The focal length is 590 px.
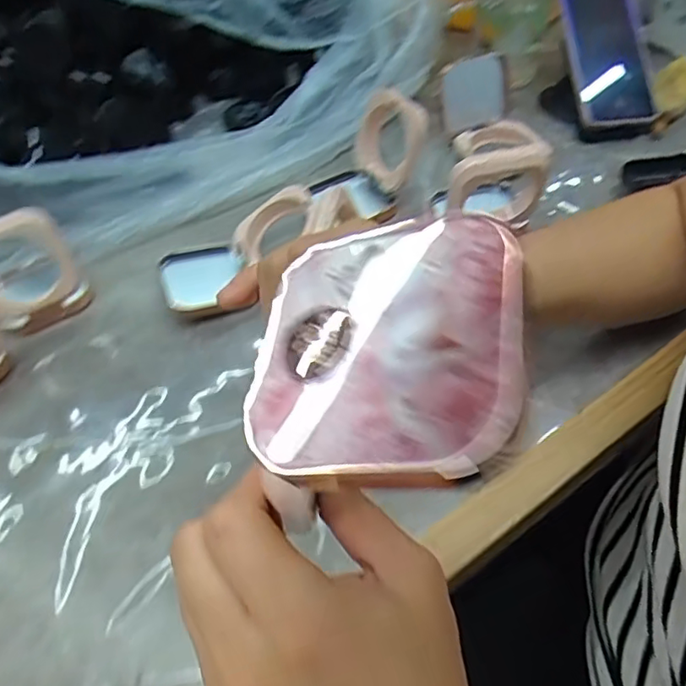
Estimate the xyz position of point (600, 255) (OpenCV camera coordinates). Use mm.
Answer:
(155, -53, 356)

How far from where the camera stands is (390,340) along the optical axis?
0.159 meters

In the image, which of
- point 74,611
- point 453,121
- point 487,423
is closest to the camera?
point 487,423

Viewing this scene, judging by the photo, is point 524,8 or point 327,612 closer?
point 327,612

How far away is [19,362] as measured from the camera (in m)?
0.470

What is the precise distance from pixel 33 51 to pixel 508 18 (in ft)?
1.784

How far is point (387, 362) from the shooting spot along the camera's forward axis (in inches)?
6.13

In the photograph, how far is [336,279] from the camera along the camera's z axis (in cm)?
17.9

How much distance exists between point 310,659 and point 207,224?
0.470 metres

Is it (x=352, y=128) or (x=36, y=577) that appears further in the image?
(x=352, y=128)

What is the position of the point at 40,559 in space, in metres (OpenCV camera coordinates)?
(-0.184, 0.132, 0.360)

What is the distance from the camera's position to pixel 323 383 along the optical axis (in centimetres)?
16.2

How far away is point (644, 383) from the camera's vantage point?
38.4cm

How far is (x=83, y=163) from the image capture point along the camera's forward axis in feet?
1.675

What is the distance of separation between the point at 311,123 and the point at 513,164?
23.0 centimetres

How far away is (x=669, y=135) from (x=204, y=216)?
0.477 metres

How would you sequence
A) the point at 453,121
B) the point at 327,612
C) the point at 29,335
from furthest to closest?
the point at 453,121 > the point at 29,335 > the point at 327,612

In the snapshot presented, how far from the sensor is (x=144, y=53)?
66.4 centimetres

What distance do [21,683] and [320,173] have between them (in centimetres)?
47.8

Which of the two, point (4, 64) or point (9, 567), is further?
point (4, 64)

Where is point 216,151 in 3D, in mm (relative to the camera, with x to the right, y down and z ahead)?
(-115, -174, 539)

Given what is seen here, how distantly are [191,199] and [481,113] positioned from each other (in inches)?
12.51

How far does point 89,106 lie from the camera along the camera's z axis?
63.2 cm
